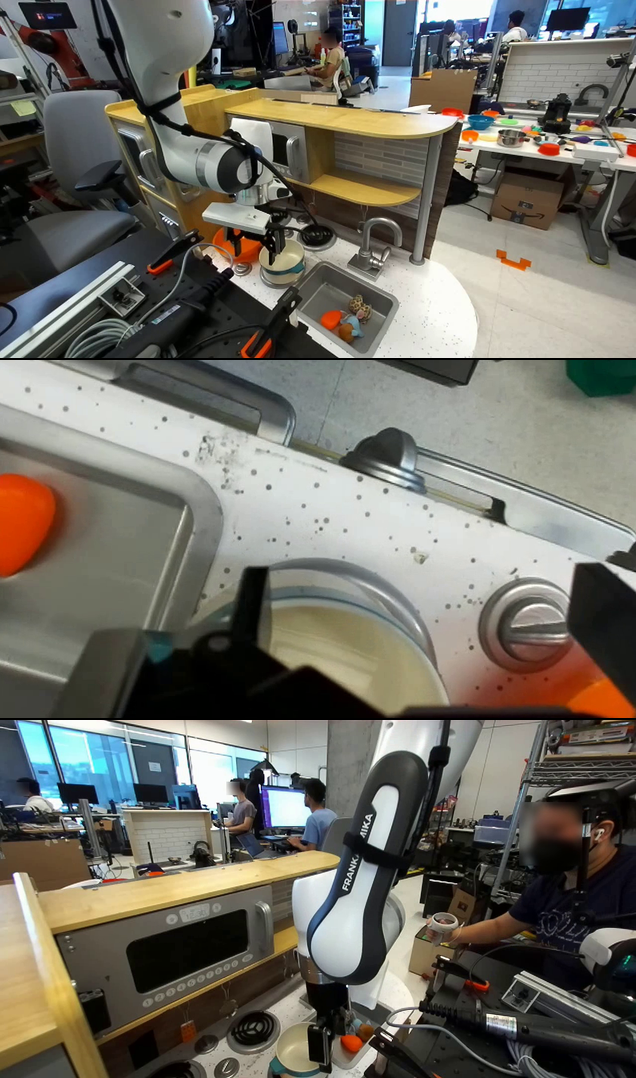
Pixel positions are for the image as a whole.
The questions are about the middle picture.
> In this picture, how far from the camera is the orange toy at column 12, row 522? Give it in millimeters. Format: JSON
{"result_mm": 318}
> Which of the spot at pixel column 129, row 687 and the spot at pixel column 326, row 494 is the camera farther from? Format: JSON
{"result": "spot at pixel column 326, row 494"}
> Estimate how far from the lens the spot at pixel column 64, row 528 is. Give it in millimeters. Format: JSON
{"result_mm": 343}
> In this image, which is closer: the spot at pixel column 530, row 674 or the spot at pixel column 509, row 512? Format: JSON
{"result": "spot at pixel column 530, row 674"}
